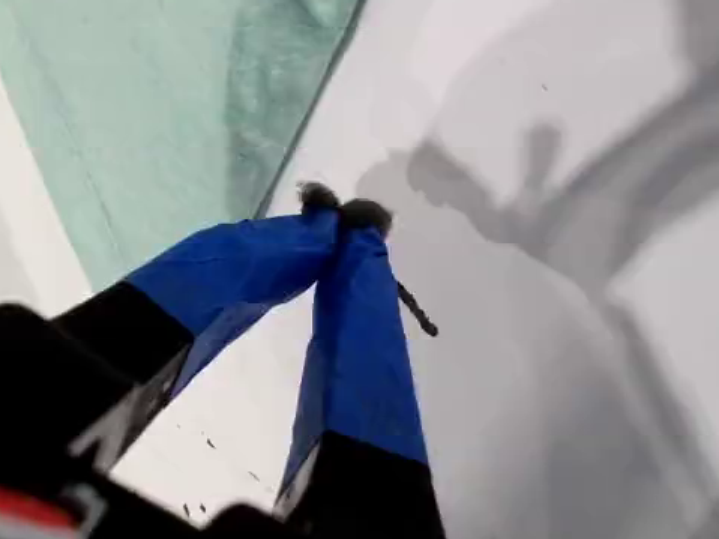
- the surface at (x=279, y=11) vs the surface at (x=617, y=361) closest: the surface at (x=617, y=361)
- camera proximity the surface at (x=652, y=260) vs the surface at (x=460, y=461): the surface at (x=652, y=260)
- Euclidean distance the surface at (x=587, y=401) to the surface at (x=652, y=260): 35 mm
- 3D dist the surface at (x=460, y=461) to the surface at (x=617, y=361): 51 mm
- the surface at (x=446, y=334) camera distance: 192 mm
- estimated 3D distance, the surface at (x=446, y=334) to the surface at (x=496, y=485): 40 mm
